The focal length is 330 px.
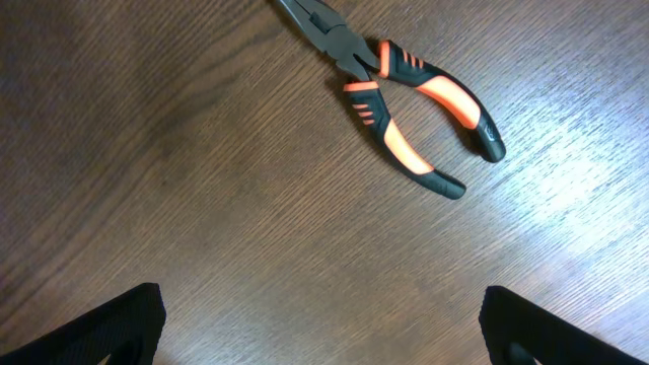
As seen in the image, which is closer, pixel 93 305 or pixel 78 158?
pixel 78 158

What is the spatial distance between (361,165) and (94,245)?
0.181 meters

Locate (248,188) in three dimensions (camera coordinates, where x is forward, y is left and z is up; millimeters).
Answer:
(202, 44, -4)

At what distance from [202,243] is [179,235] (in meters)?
0.015

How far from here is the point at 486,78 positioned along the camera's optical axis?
0.182 m

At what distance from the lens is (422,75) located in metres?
0.164

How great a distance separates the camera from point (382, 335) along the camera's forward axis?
236 millimetres

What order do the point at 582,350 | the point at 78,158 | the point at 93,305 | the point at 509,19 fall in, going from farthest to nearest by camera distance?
the point at 93,305, the point at 78,158, the point at 509,19, the point at 582,350

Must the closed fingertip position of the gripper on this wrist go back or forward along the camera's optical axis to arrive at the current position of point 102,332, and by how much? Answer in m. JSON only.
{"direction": "back", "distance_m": 0.025}

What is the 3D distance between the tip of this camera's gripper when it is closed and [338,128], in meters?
0.116

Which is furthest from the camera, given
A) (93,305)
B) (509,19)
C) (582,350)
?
(93,305)

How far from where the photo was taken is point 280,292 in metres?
0.225

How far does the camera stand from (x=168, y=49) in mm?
177

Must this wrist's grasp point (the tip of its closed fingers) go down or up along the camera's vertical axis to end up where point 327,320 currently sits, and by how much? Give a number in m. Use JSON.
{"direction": "down", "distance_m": 0.064}

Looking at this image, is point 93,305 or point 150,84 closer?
point 150,84

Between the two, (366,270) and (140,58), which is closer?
(140,58)

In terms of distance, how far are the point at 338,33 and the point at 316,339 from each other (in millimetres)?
202

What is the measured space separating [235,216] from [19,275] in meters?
0.157

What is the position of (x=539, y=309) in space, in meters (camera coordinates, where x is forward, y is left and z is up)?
(0.076, -0.051, -0.030)

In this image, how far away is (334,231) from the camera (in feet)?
0.691

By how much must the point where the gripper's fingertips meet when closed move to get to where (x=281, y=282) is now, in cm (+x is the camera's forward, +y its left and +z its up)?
(12.8, 2.7, -3.4)

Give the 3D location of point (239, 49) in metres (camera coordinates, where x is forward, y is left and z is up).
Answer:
(0.177, 0.044, 0.072)

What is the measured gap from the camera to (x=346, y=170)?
0.198 metres

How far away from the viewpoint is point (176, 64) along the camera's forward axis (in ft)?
0.590

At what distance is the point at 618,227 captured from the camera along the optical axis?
21.0cm

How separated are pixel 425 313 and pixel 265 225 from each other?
129 mm

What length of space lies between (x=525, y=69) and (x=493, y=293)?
14.6 centimetres
